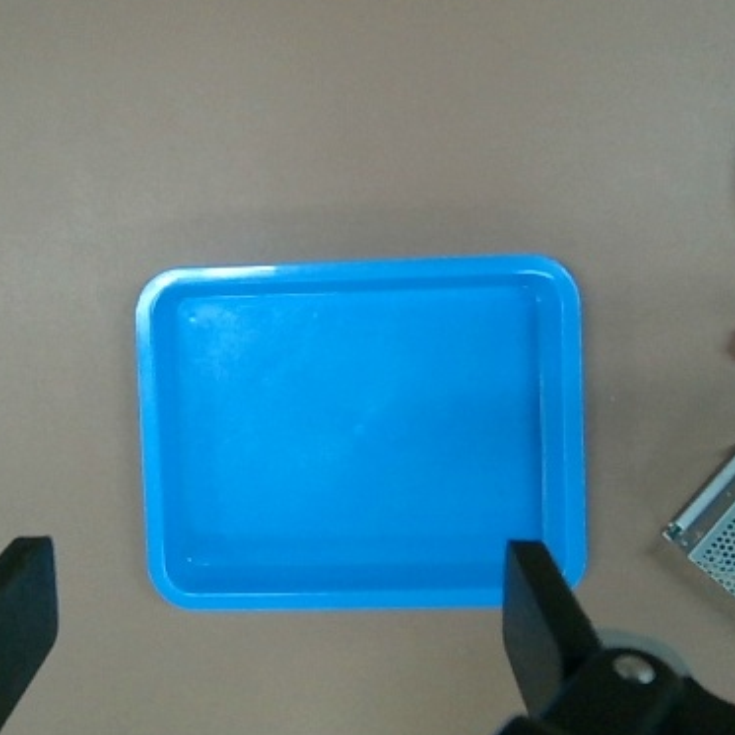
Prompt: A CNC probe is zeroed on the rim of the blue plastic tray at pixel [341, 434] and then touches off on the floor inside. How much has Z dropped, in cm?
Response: 3.0

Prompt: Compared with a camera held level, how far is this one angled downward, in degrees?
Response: 83

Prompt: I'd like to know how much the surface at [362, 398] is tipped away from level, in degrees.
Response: 0

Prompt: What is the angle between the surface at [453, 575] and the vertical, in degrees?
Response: 29

